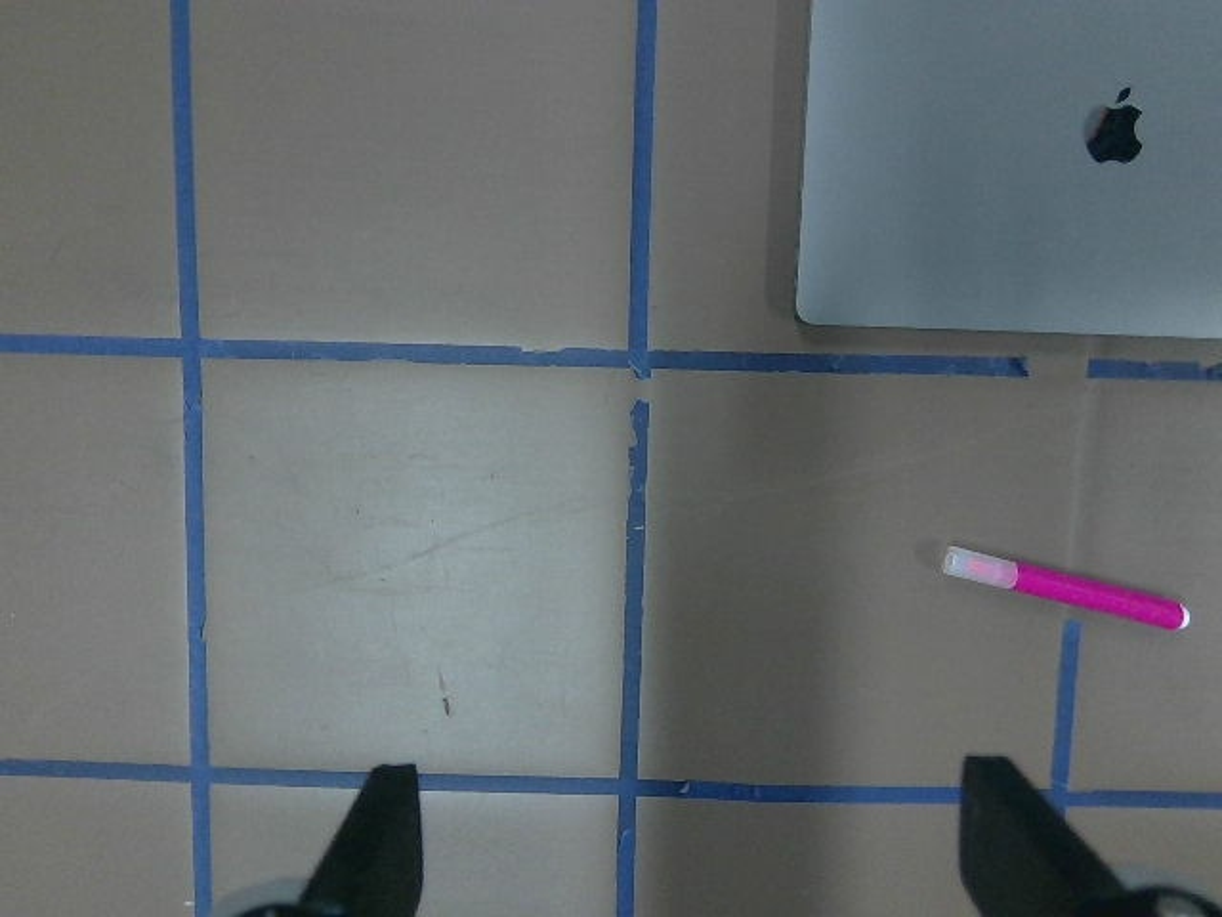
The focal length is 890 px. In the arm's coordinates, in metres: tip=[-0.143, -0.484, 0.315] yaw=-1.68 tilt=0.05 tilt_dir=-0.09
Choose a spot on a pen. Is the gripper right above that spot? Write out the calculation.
Pen: at (1064, 587)
Spot straight below the gripper: (644, 531)
Error right in the picture ≈ 0.222 m
Error up in the picture ≈ -0.034 m
Picture right, in the arm's axes = (cos(yaw), sin(yaw)) = (cos(-1.68), sin(-1.68)) = (-0.109, -0.994)
Picture up, in the arm's axes = (-sin(yaw), cos(yaw)) = (0.994, -0.109)
Move = error right × picture right + error up × picture up = 0.222 × (-0.109, -0.994) + (-0.034) × (0.994, -0.109) = (-0.058, -0.217) m
Goal = tip + move = (-0.143, -0.484) + (-0.058, -0.217) = (-0.201, -0.701) m
Distance to move = √((-0.058)² + (-0.217)²) = 0.225 m
Lined up (within 0.02 m)? 0.225 ≥ 0.02, so no
